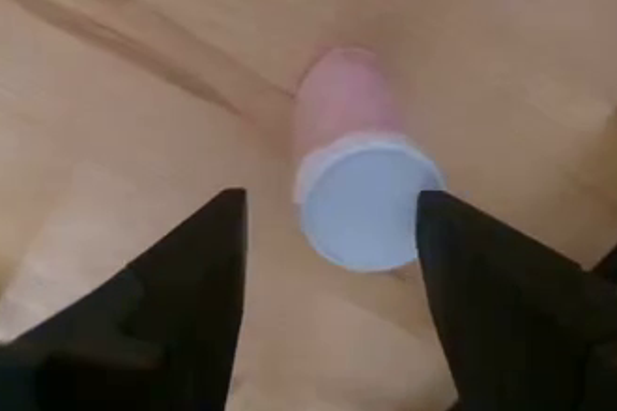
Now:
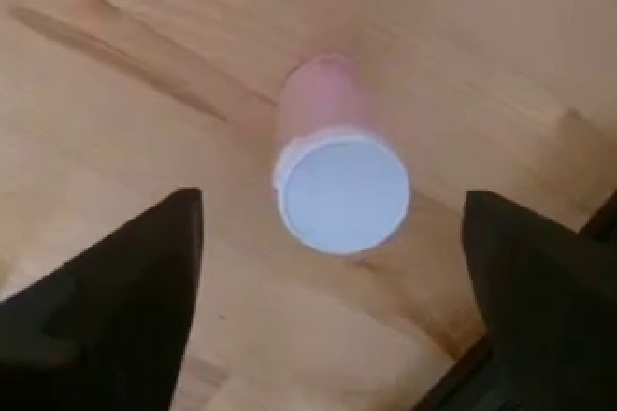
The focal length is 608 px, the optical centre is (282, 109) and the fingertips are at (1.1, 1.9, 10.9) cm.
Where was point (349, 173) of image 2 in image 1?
[377, 184]
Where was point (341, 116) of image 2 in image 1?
[368, 118]
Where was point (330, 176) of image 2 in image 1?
[357, 187]
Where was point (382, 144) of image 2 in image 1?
[413, 149]
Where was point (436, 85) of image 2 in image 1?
[470, 80]
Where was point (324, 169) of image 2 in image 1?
[352, 178]
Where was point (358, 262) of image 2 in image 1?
[388, 273]
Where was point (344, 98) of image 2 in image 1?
[371, 96]
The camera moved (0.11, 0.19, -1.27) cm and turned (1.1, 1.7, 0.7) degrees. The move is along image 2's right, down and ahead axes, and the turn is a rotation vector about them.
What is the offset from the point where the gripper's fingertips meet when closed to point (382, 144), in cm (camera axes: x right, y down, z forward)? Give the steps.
Same point in image 1: (413, 149)
Lens distortion: small
Corrected for the turn = (413, 149) rotated by (-1.1, -1.7, -0.7) degrees = (395, 159)
Parallax in y = 159 - 144 = 15 px
Pixels from centre = 159 - 109 = 50 px
Depth = (focal length · move down - pixels from centre · move ahead) / parallax = (608 · 0.19 - 50 · (-1.27)) / 15 = (115.52 - (-63.5)) / 15 = 179.02 / 15 = 11.9 cm
Right of the camera = (x - centre x) · depth / focal length = (382 - 282) · 11.9 / 608 = 2.0 cm
Down from the camera = (y - centre y) · depth / focal length = (144 - 109) · 11.9 / 608 = 0.7 cm
From the fingertips = (right, down, depth) - fingertips = (2.0, 0.7, 11.9) - (1.1, 1.9, 10.9) = (0.9, -1.2, 1.0) cm
Between the fingers? maybe
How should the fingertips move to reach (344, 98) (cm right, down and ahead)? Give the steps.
Same point in image 1: (371, 96)
Lens distortion: small
Corrected for the turn = (371, 96) rotated by (-1.1, -1.7, -0.7) degrees = (353, 107)
Parallax in x = 353 - 344 = 9 px, too small to triangulate
Estimated depth ≈ 14.1 cm
Right of the camera = (x - centre x) · depth / focal length = (344 - 282) · 14.1 / 608 = 1.4 cm
Down from the camera = (y - centre y) · depth / focal length = (98 - 109) · 14.1 / 608 = -0.3 cm
From the fingertips = (right, down, depth) - fingertips = (1.4, -0.3, 14.1) - (1.1, 1.9, 10.9) = (0.3, -2.2, 3.2) cm
Between the fingers? no
